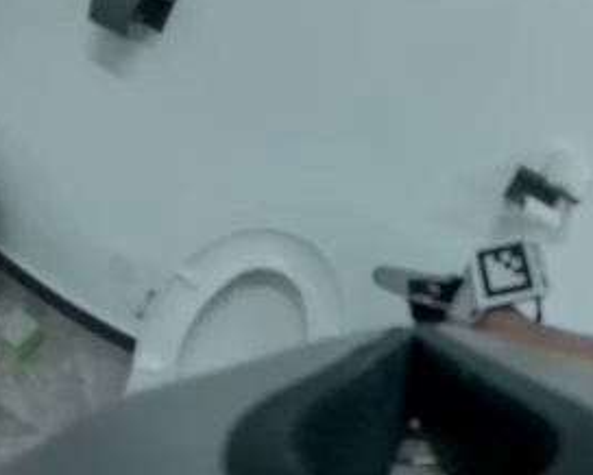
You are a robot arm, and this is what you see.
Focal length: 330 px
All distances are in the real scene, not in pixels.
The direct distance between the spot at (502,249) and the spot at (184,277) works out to 18.7 inches.
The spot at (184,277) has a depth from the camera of 22.2 inches.
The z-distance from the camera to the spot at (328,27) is 25.1 inches.
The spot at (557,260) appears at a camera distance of 31.4 inches.
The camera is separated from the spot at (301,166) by 31.0 inches.
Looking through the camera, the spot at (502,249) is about 11.4 inches away.
